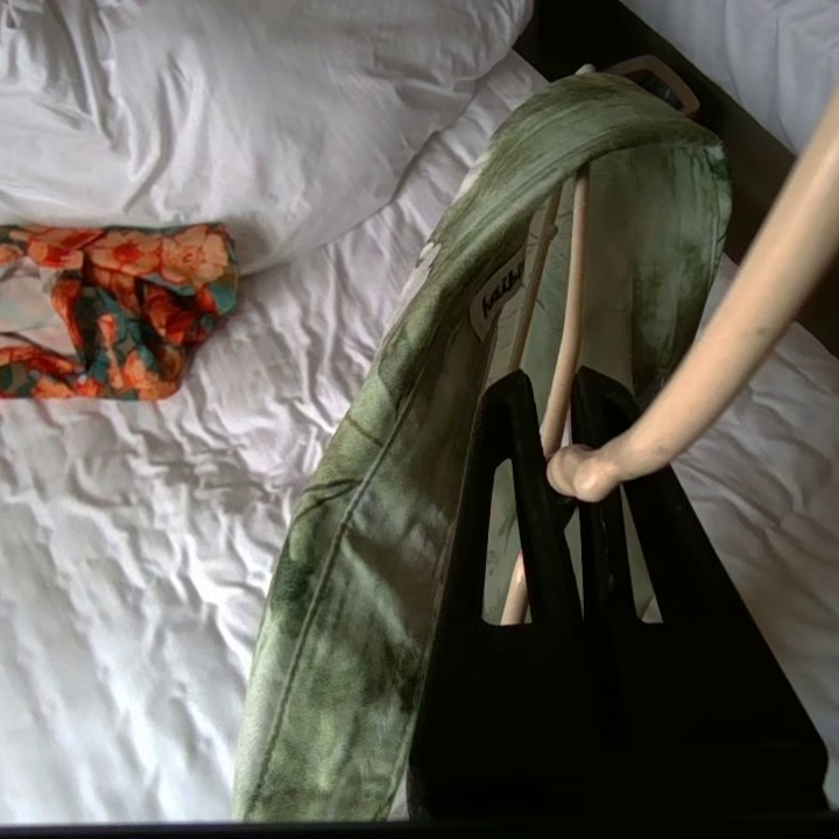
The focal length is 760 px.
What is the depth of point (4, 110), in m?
0.907
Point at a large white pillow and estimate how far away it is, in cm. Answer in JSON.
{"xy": [127, 105], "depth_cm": 94.5}
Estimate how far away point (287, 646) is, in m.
0.151
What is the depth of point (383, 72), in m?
1.075
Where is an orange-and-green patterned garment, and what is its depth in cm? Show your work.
Pixel: (73, 308)
Opposite edges: (71, 227), (72, 397)
Span in pixels = √((72 - 71)² + (397 - 227)²) = 170 px
True span ≈ 22.7 cm
Depth = focal length × true span / span in pixels = 760 × 22.7 / 170 = 101.5 cm
